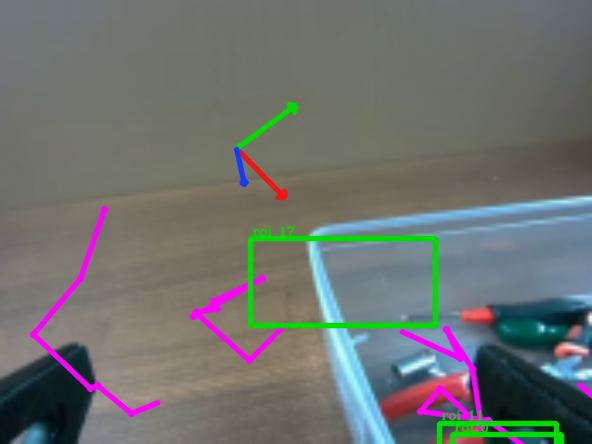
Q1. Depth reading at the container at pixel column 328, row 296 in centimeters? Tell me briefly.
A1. Somewhere near 23.1cm.

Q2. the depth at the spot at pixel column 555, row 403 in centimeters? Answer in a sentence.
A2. The spot at pixel column 555, row 403 sits about 6.8cm away.

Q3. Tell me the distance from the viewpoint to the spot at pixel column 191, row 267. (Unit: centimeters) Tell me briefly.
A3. Approximately 42.9cm.

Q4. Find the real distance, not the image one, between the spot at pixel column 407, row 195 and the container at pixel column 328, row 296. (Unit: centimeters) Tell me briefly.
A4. Just about 35.9cm.

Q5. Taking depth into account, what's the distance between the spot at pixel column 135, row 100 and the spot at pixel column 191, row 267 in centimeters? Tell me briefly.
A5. approx 25.5cm

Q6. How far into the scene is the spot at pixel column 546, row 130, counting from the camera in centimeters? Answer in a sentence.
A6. It's about 70.4cm away.

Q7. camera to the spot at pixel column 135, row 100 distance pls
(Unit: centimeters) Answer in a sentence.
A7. I'd say 52.8cm.

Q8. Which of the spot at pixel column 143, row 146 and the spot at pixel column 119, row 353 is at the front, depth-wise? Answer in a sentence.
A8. That's the spot at pixel column 119, row 353.

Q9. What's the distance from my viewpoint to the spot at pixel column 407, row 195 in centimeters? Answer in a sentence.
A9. I'd say 55.5cm.

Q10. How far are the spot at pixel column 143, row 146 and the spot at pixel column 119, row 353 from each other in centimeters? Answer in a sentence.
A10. It's about 32.6cm.

